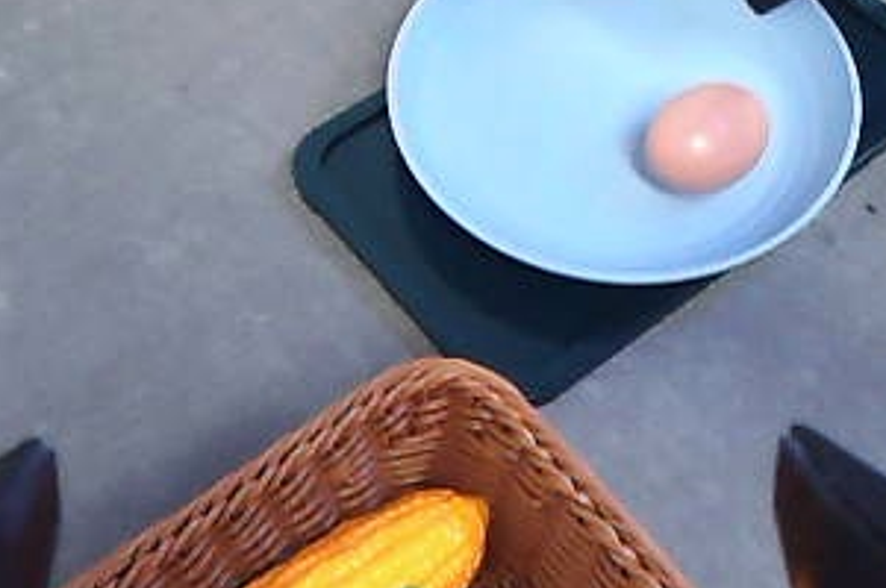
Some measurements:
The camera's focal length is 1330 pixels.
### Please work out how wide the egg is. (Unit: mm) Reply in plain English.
I'd say 51 millimetres.

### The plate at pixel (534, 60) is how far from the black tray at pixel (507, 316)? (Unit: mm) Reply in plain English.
roughly 138 millimetres

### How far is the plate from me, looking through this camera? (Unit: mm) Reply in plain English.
Looks like 628 millimetres.

